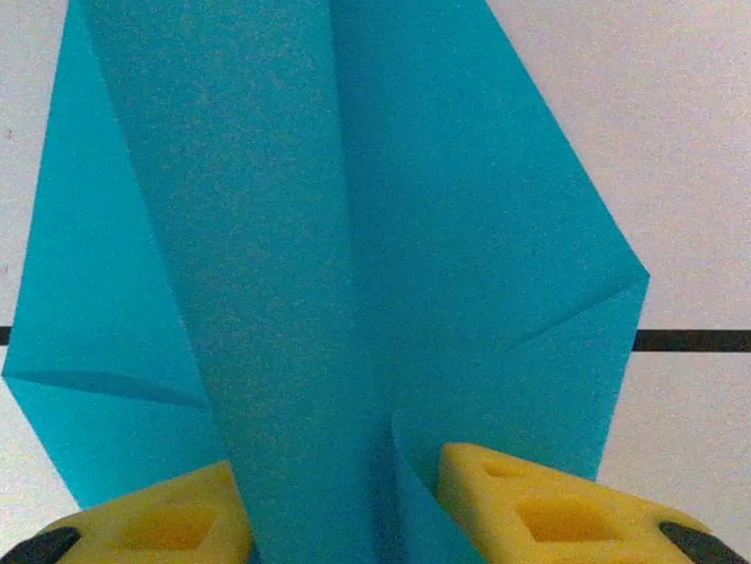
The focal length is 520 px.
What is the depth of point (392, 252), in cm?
9.1
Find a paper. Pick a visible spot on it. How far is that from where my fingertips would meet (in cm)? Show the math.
Where the fingertips would meet: at (362, 474), depth ~ 9.3 cm
Paper: at (372, 232), depth ~ 9.1 cm
Ahead = object depth - fingertip depth = 9.1 - 9.3 = -0.2 cm
Right of the fingertips ~ 0.2 cm
Down from the fingertips ~ -4.3 cm
Straight-line distance = sqrt(ahead**2 + right**2 + down**2) = sqrt((-0.2)**2 + 0.2**2 + (-4.3)**2) = 4.3 cm
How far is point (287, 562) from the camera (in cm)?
7.2
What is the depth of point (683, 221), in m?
0.095
